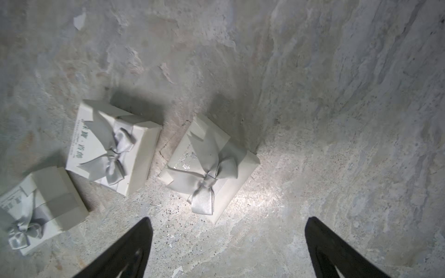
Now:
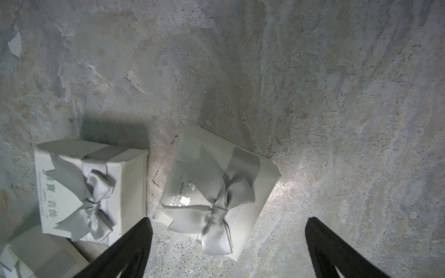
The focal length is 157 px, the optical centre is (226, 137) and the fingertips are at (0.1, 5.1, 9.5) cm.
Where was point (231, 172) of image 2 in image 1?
[224, 153]
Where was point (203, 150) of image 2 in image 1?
[209, 132]
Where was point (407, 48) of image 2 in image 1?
[367, 96]
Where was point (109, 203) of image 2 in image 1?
[126, 157]
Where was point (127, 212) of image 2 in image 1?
[137, 168]
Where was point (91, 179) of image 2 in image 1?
[119, 134]
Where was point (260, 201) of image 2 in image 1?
[241, 179]
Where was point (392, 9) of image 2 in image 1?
[360, 68]
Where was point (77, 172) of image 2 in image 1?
[109, 127]
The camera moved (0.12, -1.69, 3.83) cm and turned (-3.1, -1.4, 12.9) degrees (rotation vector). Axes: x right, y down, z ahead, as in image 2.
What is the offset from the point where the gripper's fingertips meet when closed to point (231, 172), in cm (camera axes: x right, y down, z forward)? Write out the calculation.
Match in image 1: (224, 153)
Lens distortion: small
With the camera's turn undone = (224, 153) rotated by (3.1, 1.4, -12.9) degrees = (230, 144)
Parallax in y = 144 − 172 = -28 px
Pixels from centre = 144 − 137 = 7 px
Depth = (focal length × move down − pixels from centre × move ahead) ÷ parallax = (157 × (-1.69) − 7 × 3.83) ÷ (-28) = (-265.33 − 26.81) ÷ (-28) = -292.14 ÷ (-28) = 10.4 cm
Right of the camera = (x − centre x) × depth ÷ focal length = (231 − 226) × 10.4 ÷ 157 = 0.3 cm
Down from the camera = (y − centre y) × depth ÷ focal length = (172 − 137) × 10.4 ÷ 157 = 2.3 cm
Offset = (right, down, depth) − fingertips = (0.3, 2.3, 10.4) − (0.1, 5.1, 9.5) = (0.2, -2.8, 0.9) cm
Between the fingers? no
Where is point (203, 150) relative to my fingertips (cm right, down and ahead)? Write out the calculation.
Match in image 1: (209, 132)
Lens distortion: small
With the camera's turn undone = (209, 132) rotated by (3.1, 1.4, -12.9) degrees = (211, 127)
Parallax in y = 127 − 150 = -23 px
Pixels from centre = 127 − 137 = -10 px
Depth = (focal length × move down − pixels from centre × move ahead) ÷ parallax = (157 × (-1.69) − (-10) × 3.83) ÷ (-23) = (-265.33 − (-38.3)) ÷ (-23) = -227.03 ÷ (-23) = 9.9 cm
Right of the camera = (x − centre x) × depth ÷ focal length = (203 − 226) × 9.9 ÷ 157 = -1.5 cm
Down from the camera = (y − centre y) × depth ÷ focal length = (150 − 137) × 9.9 ÷ 157 = 0.8 cm
Offset = (right, down, depth) − fingertips = (-1.5, 0.8, 9.9) − (0.1, 5.1, 9.5) = (-1.6, -4.3, 0.4) cm
Between the fingers? no
